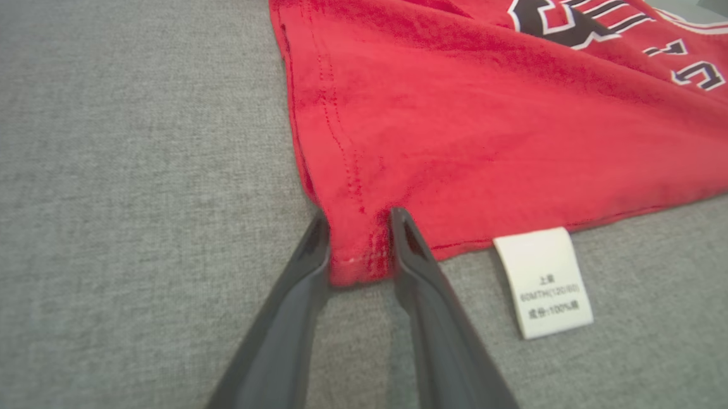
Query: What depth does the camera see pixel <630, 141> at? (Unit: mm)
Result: approx. 144 mm
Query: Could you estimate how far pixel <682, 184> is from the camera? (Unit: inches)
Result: approx. 5.3 in
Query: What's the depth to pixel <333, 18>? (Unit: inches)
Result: approx. 6.3 in
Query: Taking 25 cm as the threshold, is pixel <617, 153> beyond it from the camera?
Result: no
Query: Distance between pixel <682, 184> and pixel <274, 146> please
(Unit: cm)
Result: approx. 17.6 cm
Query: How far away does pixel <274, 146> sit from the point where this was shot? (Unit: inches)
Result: approx. 4.5 in
